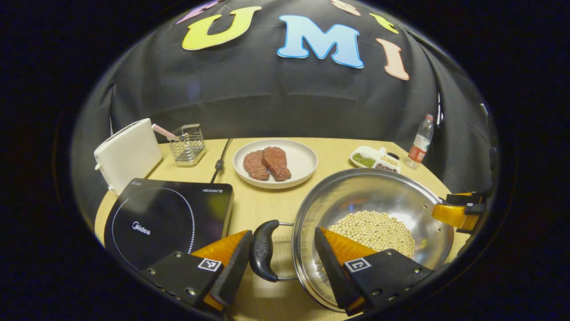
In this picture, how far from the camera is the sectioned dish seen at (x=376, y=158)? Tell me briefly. Estimated at 38.7 cm.
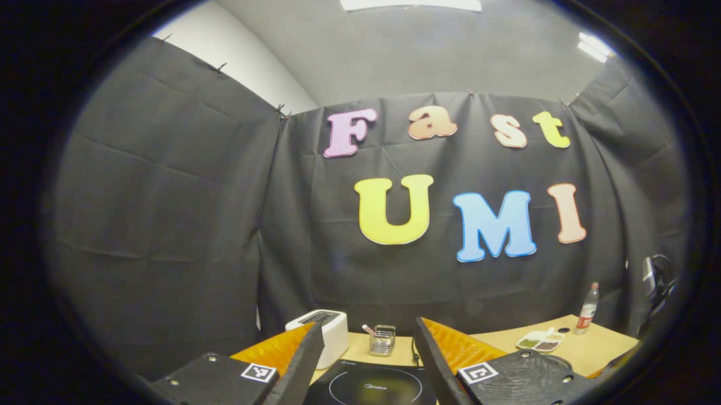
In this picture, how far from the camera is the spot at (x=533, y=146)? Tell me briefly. Estimated at 84.1 cm.
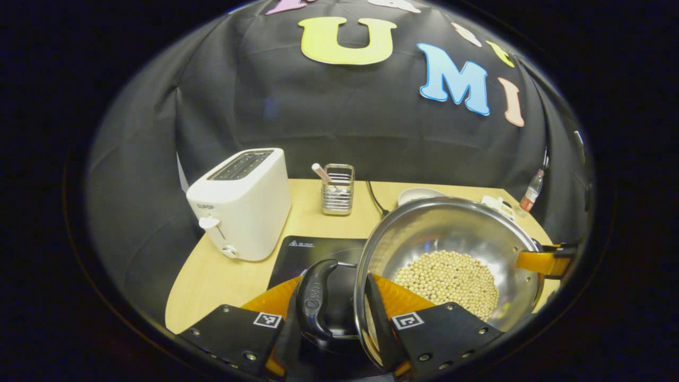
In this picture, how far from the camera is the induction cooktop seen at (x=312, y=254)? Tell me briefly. Estimated at 25.3 cm.
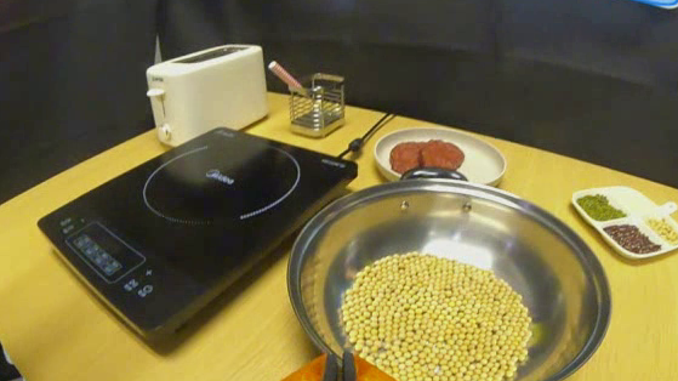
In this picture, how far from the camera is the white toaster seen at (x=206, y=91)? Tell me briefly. Estimated at 59.5 cm.
